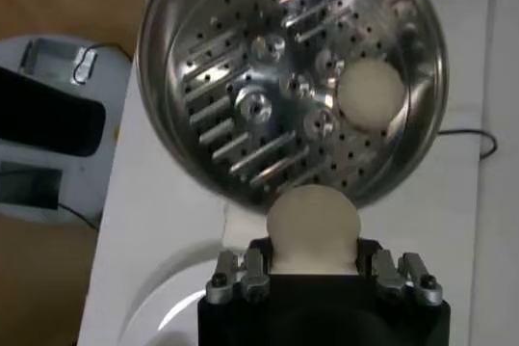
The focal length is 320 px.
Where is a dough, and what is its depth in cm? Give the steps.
Pixel: (370, 85)
Endpoints: (371, 59), (371, 129)
Span in pixels = 129 − 59 = 70 px
True span ≈ 7.4 cm
Depth = focal length × true span / span in pixels = 320 × 7.4 / 70 = 33.8 cm
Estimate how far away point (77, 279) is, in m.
1.153
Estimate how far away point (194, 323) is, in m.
0.455
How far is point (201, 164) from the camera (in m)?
0.332
